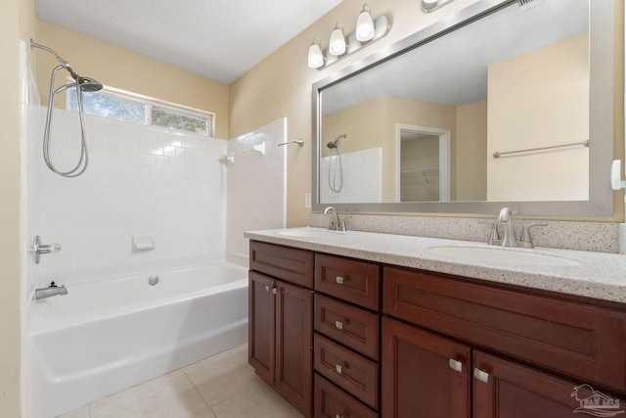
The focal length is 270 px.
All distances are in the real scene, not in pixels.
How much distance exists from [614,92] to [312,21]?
185 cm

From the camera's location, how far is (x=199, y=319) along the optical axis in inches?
76.1

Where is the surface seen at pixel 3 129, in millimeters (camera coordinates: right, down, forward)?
(-1157, -296, 1013)

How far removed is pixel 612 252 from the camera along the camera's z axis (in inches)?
36.6

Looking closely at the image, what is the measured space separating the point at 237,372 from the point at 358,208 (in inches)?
52.7

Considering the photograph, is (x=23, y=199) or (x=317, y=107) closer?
(x=23, y=199)

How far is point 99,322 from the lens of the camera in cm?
157

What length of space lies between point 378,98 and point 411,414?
63.4 inches

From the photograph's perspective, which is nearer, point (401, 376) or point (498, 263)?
point (498, 263)

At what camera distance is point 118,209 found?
7.95 feet

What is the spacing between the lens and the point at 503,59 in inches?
47.5

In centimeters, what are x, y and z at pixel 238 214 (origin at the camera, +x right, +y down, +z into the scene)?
(-80, 6, 291)

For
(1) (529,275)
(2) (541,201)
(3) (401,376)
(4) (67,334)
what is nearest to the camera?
(1) (529,275)

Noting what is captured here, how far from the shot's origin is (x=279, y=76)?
7.95 ft

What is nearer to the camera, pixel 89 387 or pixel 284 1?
pixel 89 387

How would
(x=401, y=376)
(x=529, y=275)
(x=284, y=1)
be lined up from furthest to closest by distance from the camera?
(x=284, y=1) > (x=401, y=376) > (x=529, y=275)

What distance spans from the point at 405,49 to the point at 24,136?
1894 millimetres

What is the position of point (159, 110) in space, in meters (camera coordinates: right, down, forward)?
(-1.55, -1.00, 2.74)

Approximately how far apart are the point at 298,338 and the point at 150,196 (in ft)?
6.90

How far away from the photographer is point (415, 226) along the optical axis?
4.83ft

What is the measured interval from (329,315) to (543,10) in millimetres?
1544

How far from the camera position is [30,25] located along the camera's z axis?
5.22 feet

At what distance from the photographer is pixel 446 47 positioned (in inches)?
55.4
